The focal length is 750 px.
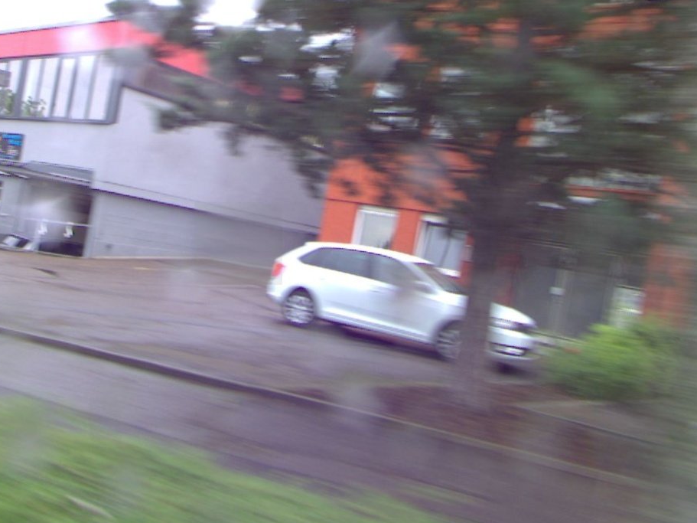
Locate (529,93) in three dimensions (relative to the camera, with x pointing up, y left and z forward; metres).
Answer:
(1.25, -1.35, 6.11)

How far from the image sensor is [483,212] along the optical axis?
22.5 ft

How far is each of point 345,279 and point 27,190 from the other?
544 inches

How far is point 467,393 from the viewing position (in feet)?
22.8

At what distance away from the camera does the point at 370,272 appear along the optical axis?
12.2 metres

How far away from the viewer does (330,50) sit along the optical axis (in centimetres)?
499

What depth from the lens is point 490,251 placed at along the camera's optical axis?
23.1 ft

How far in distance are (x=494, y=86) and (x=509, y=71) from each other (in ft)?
3.09

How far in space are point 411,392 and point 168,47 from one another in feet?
12.4

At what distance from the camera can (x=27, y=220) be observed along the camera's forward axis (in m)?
17.9

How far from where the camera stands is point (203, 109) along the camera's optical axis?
26.2ft

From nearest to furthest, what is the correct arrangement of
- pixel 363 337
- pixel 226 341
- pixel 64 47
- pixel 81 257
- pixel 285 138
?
pixel 285 138 → pixel 226 341 → pixel 363 337 → pixel 81 257 → pixel 64 47

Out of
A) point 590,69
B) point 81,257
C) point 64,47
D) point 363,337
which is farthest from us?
point 64,47

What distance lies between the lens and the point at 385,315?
39.2 ft

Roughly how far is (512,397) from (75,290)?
301 inches

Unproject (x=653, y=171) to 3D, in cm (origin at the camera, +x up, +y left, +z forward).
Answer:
(69, -234, 645)

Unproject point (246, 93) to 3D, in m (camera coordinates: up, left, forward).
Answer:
(1.20, 0.76, 5.52)

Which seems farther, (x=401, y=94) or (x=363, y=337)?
(x=363, y=337)

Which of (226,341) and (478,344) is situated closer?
(478,344)

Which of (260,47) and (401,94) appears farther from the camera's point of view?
(401,94)

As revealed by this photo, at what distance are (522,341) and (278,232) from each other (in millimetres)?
14952

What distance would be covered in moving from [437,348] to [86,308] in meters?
6.01

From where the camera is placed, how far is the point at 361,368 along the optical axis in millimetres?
9186
